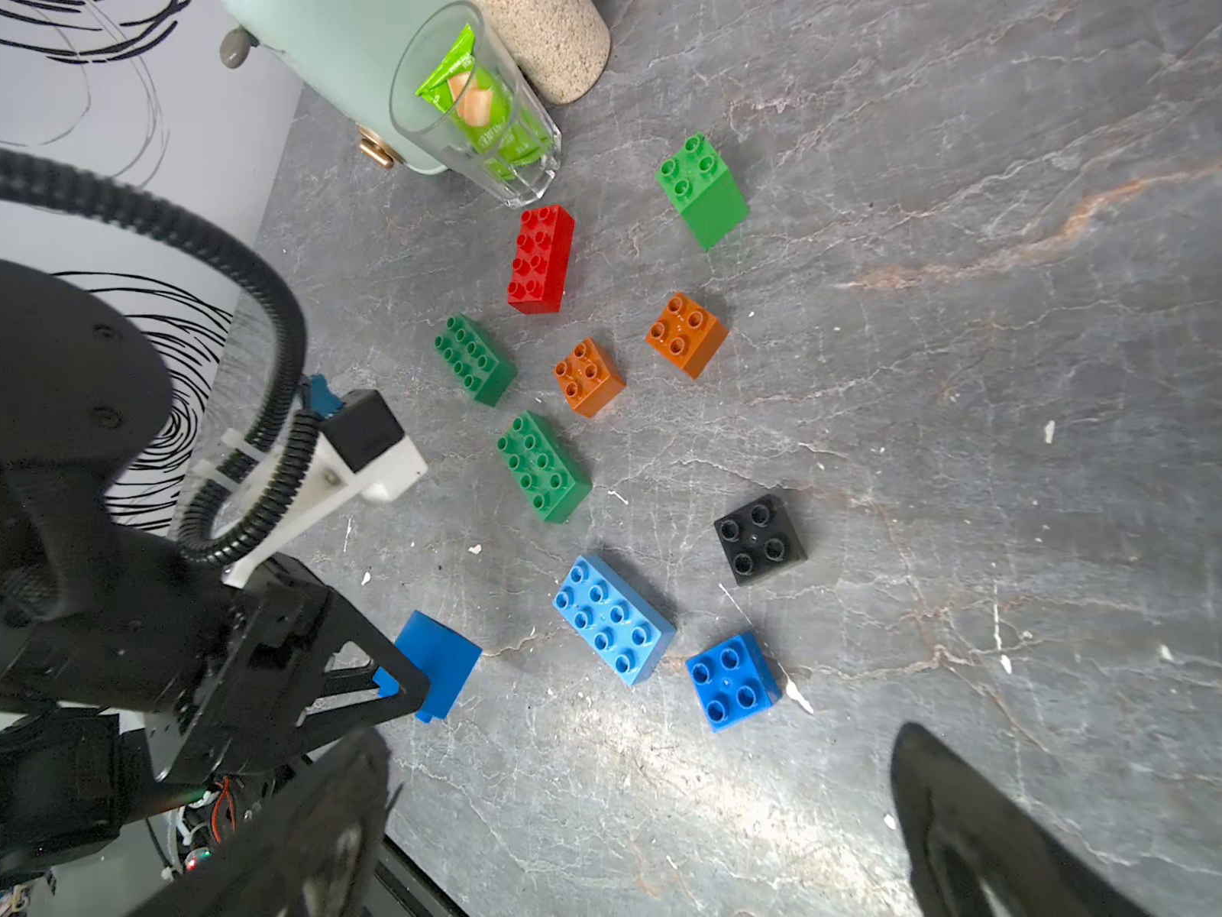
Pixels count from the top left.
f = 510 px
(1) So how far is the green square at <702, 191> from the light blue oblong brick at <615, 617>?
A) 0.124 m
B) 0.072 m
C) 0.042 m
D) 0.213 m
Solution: D)
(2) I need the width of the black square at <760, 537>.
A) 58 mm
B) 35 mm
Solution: B)
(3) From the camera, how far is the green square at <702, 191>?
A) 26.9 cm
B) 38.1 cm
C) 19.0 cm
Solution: A)
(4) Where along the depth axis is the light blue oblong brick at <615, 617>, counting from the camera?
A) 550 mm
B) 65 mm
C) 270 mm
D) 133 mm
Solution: C)
